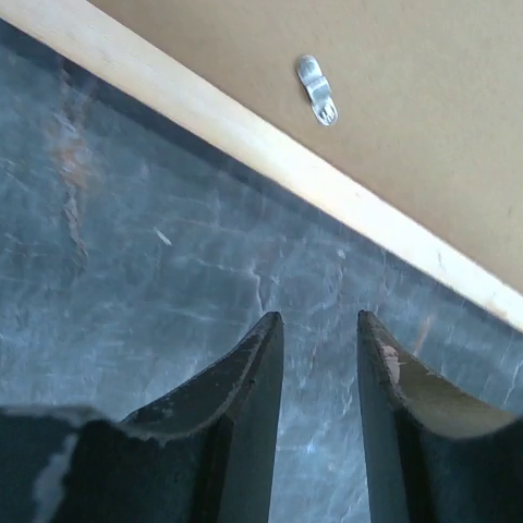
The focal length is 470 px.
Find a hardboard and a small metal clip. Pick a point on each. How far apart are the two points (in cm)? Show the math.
Hardboard: pixel (501, 97), depth ≈ 19.4 cm
Small metal clip: pixel (315, 82), depth ≈ 15.7 cm
Gap across the image ≈ 7.7 cm
Depth gap = 19.4 - 15.7 = 3.7 cm
Total distance = sqrt(gap across the image^2 + depth gap^2) = sqrt(7.7^2 + 3.7^2) = 8.5 cm
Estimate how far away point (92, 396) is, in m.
0.174
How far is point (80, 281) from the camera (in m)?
0.159
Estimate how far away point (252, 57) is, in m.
0.148
